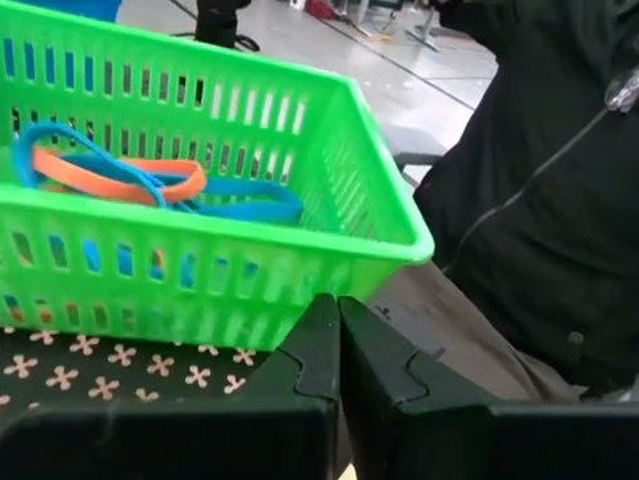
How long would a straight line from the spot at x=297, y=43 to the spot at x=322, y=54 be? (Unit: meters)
0.238 meters
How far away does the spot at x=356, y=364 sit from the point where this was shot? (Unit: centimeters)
8.0 centimeters
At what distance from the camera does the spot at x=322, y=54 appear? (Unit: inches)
136.1 inches
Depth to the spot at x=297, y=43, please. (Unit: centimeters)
350.6 centimeters
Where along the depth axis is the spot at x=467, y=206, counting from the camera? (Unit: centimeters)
63.2 centimeters
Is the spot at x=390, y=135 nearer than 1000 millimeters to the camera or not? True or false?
true
